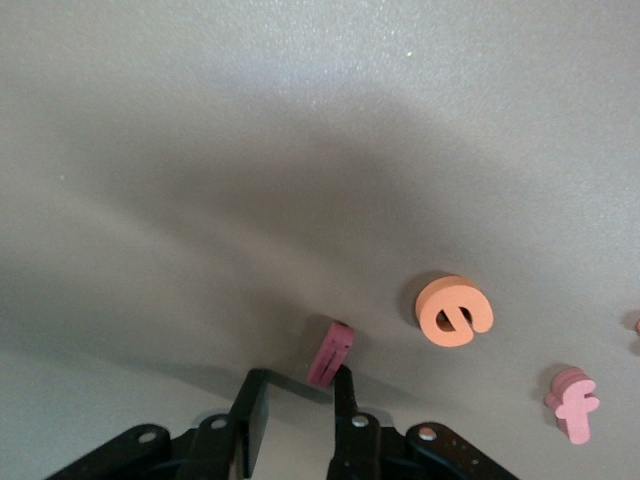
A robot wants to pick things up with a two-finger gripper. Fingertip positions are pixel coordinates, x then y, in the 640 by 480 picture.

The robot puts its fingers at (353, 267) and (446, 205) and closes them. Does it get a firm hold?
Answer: No

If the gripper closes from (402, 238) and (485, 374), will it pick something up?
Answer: Yes

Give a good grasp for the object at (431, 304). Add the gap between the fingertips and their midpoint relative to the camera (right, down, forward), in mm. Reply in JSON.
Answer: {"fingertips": [[394, 340], [509, 276]], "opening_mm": 47, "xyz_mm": [47, 24, 141]}

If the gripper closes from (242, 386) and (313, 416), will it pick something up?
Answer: No

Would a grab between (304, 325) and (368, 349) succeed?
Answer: Yes

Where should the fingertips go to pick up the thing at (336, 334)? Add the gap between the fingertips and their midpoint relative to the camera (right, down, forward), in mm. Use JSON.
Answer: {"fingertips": [[290, 338], [366, 365]], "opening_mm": 31, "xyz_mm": [2, 41, 147]}

